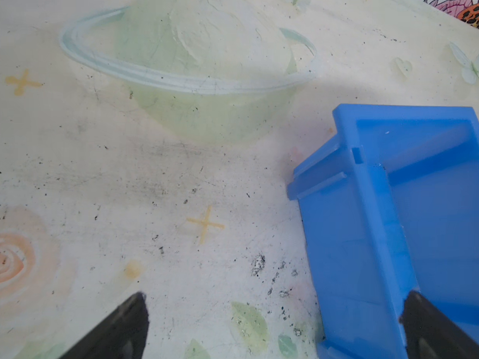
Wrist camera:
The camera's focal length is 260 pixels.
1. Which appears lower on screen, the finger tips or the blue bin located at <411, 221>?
the finger tips
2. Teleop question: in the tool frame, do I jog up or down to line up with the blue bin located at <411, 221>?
down
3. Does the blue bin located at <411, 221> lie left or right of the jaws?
right
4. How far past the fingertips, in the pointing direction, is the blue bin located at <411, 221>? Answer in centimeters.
approximately 17.3 centimeters
